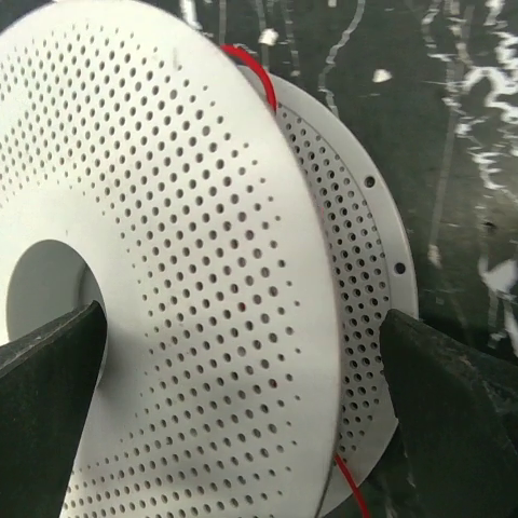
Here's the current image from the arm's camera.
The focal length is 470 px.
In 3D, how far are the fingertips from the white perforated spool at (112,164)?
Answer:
about 60 mm
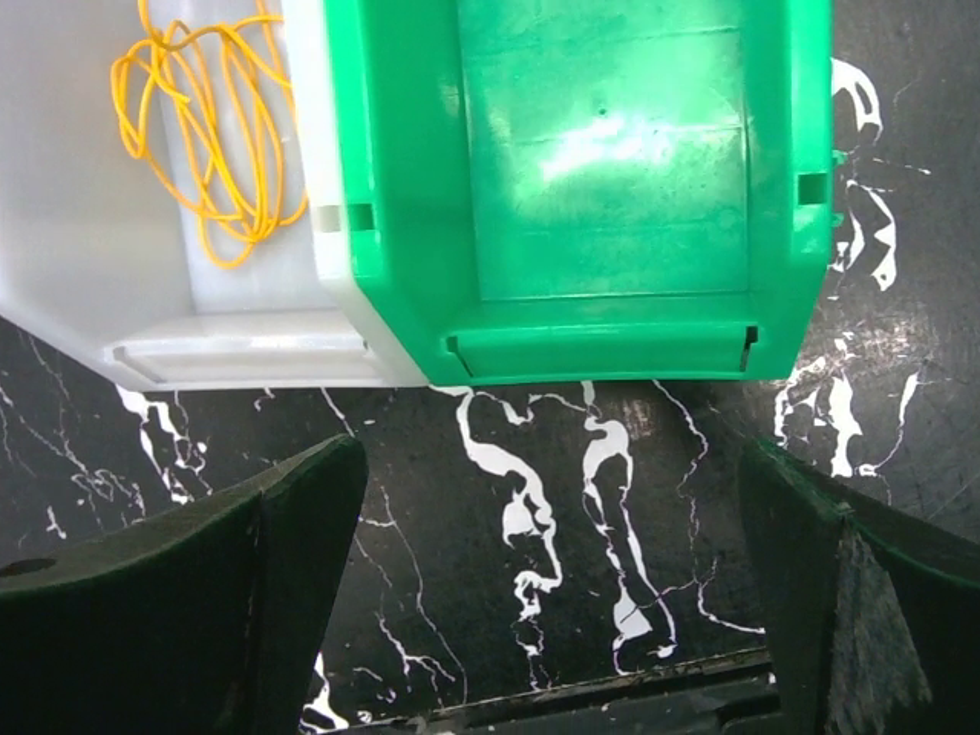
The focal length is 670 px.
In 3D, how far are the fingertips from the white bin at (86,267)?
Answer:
about 180 mm
